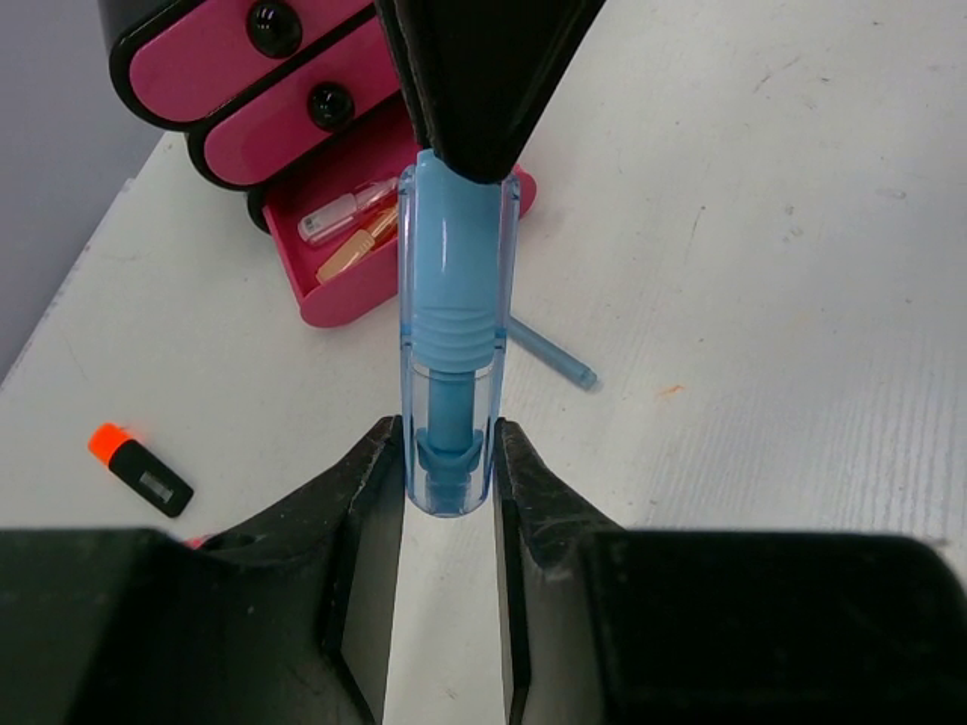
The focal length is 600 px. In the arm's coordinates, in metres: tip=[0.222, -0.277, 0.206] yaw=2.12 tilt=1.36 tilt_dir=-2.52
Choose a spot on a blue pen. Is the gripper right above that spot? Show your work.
Blue pen: pixel (451, 317)
Going straight down, the gripper lands at: (450, 434)
Error right in the image ≈ 0.010 m
Error up in the image ≈ 0.018 m
Image right, in the arm's axes = (cos(yaw), sin(yaw)) = (cos(2.12), sin(2.12)) = (-0.522, 0.853)
Image up, in the arm's axes = (-sin(yaw), cos(yaw)) = (-0.853, -0.522)
Move = error right × image right + error up × image up = 0.010 × (-0.522, 0.853) + 0.018 × (-0.853, -0.522) = (-0.021, -0.001) m
New position = tip + move = (0.222, -0.277) + (-0.021, -0.001) = (0.201, -0.278) m
Length of the move = √((-0.021)² + (-0.001)²) = 0.021 m
Lined up (within 0.02 m)? 0.021 ≥ 0.02, so no
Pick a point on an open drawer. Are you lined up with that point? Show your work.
Open drawer: pixel (339, 307)
Going straight down, the gripper lands at: (450, 434)
Error right in the image ≈ -0.150 m
Error up in the image ≈ 0.167 m
Image right, in the arm's axes = (cos(yaw), sin(yaw)) = (cos(2.12), sin(2.12)) = (-0.522, 0.853)
Image up, in the arm's axes = (-sin(yaw), cos(yaw)) = (-0.853, -0.522)
Move = error right × image right + error up × image up = -0.150 × (-0.522, 0.853) + 0.167 × (-0.853, -0.522) = (-0.064, -0.215) m
New position = tip + move = (0.222, -0.277) + (-0.064, -0.215) = (0.158, -0.492) m
Length of the move = √((-0.064)² + (-0.215)²) = 0.224 m
Lined up (within 0.02 m)? 0.224 ≥ 0.02, so no
